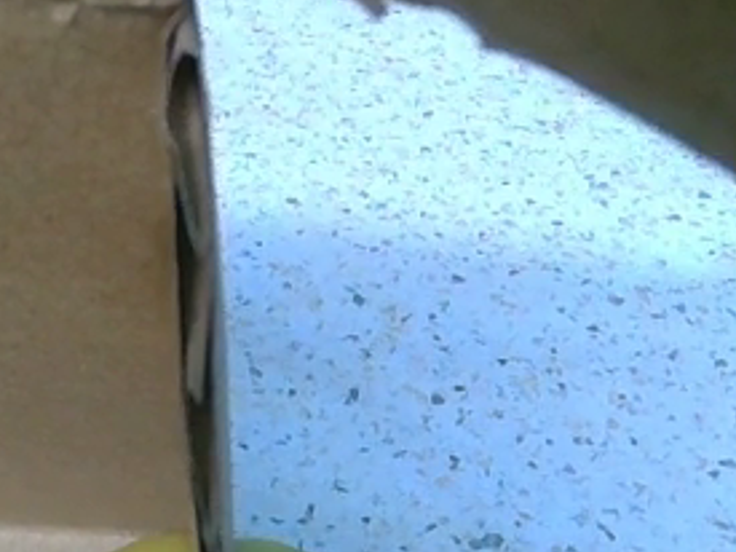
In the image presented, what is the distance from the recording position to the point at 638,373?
0.272 meters

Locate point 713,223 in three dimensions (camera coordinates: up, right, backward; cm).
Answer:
(1.5, 9.6, -31.4)

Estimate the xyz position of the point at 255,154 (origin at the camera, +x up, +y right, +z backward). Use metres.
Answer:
(0.038, -0.035, -0.321)

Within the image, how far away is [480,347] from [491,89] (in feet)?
0.369

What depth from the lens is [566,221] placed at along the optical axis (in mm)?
310

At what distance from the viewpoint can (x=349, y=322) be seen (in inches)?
10.85

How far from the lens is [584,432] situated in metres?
0.258

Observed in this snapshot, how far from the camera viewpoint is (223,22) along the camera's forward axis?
1.218ft

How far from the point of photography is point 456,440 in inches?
9.96

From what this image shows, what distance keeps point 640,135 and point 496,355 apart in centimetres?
10.7

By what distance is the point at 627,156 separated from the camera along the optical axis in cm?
33.2

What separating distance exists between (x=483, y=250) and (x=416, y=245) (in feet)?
0.060

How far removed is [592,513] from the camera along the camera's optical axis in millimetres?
243

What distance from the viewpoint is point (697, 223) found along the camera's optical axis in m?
0.313

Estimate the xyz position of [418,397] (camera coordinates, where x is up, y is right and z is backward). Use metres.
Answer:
(-0.029, 0.011, -0.261)

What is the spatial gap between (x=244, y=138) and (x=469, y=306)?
0.304 feet

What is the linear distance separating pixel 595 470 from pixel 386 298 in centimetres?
6.8
